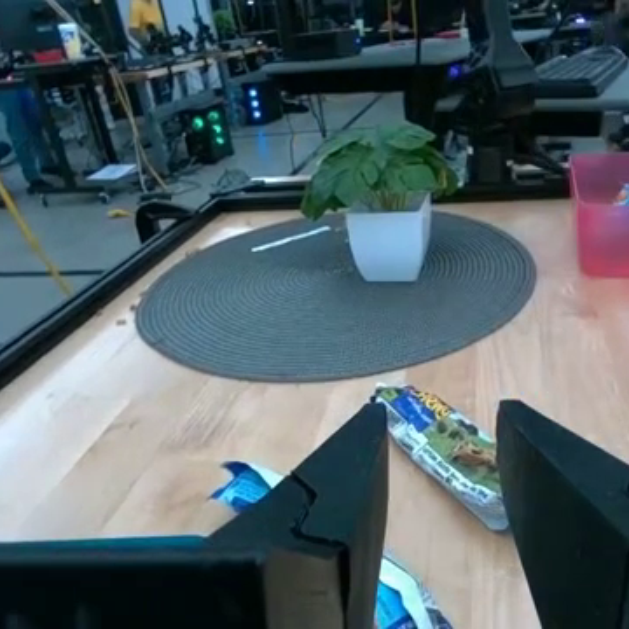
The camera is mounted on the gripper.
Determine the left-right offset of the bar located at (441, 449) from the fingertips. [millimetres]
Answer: 19 millimetres right
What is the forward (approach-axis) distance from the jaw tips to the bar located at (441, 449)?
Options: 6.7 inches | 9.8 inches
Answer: 6.7 inches
